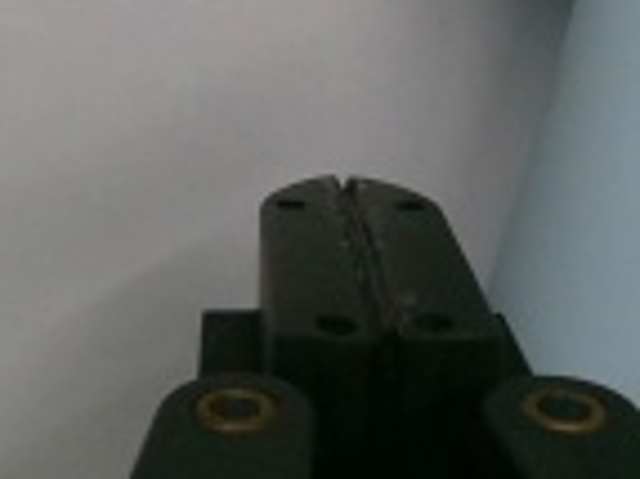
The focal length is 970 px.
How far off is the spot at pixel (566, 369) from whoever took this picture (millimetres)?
Maybe 103mm.

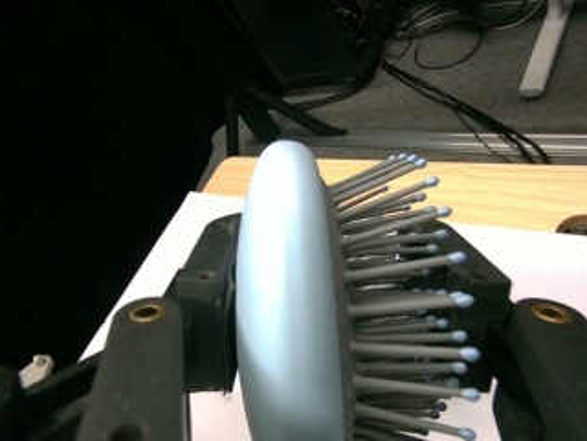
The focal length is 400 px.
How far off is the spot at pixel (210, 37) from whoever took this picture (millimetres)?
Maybe 1409mm.

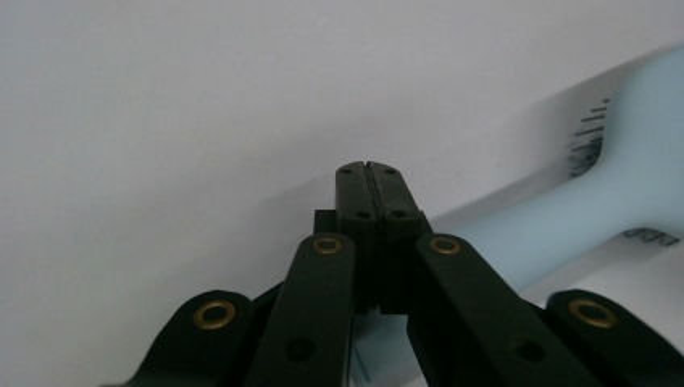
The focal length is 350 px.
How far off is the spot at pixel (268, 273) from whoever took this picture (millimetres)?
Maybe 118mm.

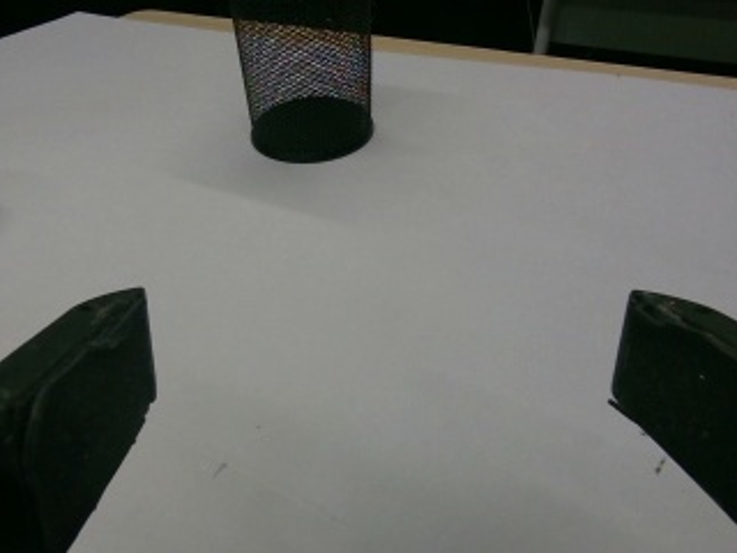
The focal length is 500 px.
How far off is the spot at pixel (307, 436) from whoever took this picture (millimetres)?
Maybe 175mm.

